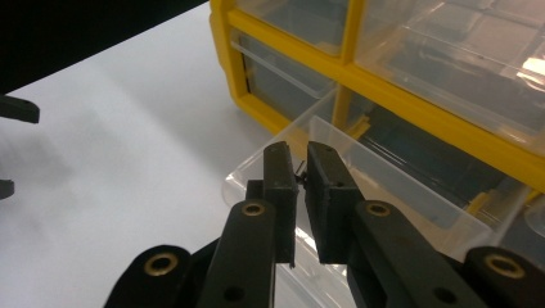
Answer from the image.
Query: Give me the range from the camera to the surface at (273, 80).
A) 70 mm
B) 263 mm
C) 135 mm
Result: B
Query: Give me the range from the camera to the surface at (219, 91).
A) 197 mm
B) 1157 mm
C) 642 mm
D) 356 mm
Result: D
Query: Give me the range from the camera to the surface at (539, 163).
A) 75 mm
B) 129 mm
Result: B
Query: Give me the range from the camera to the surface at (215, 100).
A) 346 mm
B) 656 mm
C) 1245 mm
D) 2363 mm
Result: A
